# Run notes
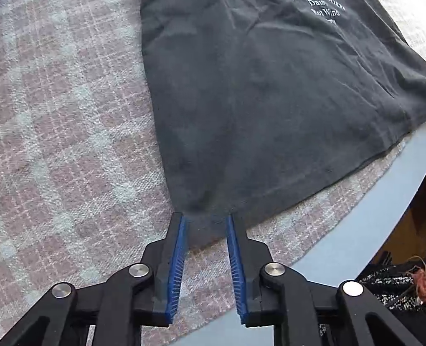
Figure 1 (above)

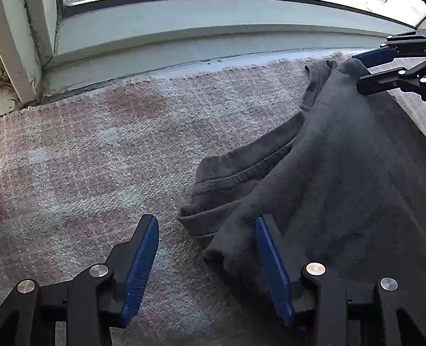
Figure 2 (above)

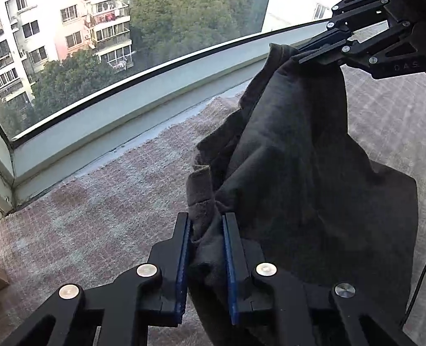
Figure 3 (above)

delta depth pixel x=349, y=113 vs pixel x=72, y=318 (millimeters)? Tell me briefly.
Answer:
Approximately 323 millimetres.
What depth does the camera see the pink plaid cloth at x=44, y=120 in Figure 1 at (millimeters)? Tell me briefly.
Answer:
Looks like 121 millimetres.
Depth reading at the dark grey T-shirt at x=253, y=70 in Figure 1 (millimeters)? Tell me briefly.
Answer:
Somewhere near 166 millimetres.
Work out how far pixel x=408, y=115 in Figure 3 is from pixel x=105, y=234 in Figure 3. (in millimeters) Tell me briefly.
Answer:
Just about 558 millimetres.
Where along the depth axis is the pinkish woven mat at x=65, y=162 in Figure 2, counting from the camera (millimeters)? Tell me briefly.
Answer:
Roughly 141 millimetres from the viewpoint.
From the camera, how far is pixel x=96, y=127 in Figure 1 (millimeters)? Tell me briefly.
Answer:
Its depth is about 132 millimetres.
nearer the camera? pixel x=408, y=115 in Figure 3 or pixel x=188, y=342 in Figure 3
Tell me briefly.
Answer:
Pixel x=188, y=342 in Figure 3, I think.
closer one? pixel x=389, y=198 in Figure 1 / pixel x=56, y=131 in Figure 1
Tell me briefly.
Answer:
Pixel x=56, y=131 in Figure 1 is closer.
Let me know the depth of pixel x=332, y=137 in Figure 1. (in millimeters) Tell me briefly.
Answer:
I'd estimate 187 millimetres.
